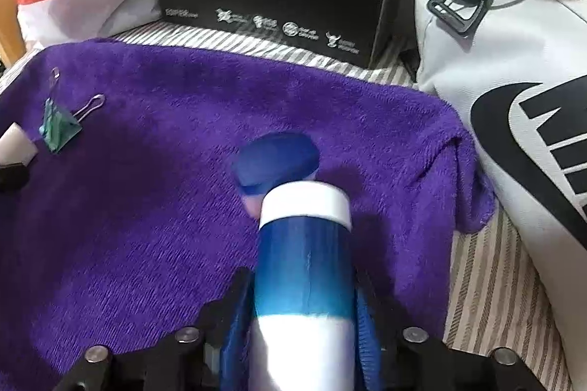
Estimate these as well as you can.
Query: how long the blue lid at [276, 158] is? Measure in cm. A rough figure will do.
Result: about 3 centimetres
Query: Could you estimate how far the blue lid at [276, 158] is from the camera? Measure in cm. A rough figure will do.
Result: about 12 centimetres
